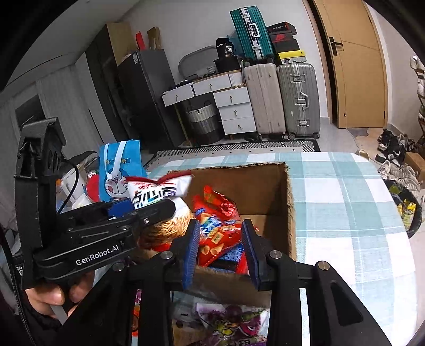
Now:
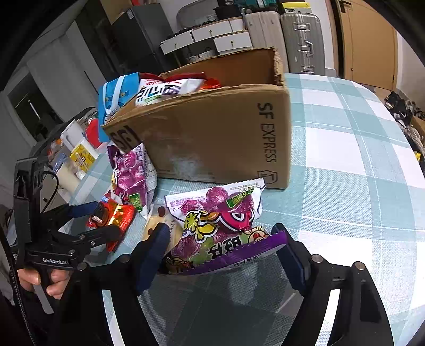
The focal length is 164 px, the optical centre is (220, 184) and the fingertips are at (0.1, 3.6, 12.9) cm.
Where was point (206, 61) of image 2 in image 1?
[214, 168]
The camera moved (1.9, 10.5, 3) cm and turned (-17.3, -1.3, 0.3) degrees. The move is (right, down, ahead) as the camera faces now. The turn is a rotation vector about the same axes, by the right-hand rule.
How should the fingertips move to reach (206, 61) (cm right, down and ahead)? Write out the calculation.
Match in image 1: (214, 168)
Lens distortion: too large to triangulate
Depth ≈ 21.7 cm
Right of the camera ≈ -2.4 cm
Down from the camera ≈ -20.5 cm
From the fingertips = (right, down, depth) − fingertips = (-2.4, -20.5, 21.7) − (0.1, 3.6, 12.9) = (-2.5, -24.1, 8.8) cm
Between the fingers? no
